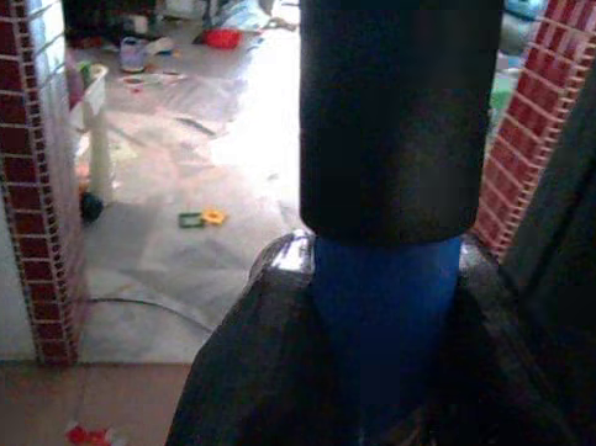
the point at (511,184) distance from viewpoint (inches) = 42.3
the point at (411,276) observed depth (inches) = 2.4
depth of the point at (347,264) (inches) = 2.5
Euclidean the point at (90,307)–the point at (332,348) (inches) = 48.4
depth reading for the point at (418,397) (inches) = 2.9
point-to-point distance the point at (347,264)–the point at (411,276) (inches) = 0.3
